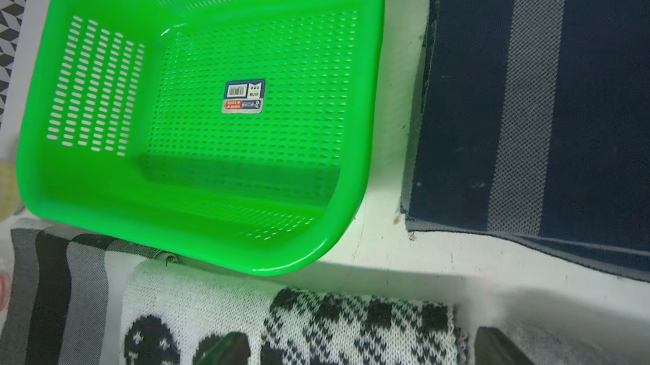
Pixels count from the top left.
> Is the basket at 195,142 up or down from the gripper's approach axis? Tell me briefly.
Move the gripper down.
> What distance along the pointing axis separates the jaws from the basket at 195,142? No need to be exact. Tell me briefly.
25 centimetres in the pointing direction.
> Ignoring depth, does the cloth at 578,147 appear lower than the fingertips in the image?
No.
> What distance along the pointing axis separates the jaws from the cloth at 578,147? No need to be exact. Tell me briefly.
10 centimetres in the pointing direction.
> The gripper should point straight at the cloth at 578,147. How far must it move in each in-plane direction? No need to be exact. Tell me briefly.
Correction is 15 centimetres right and 2 centimetres up.
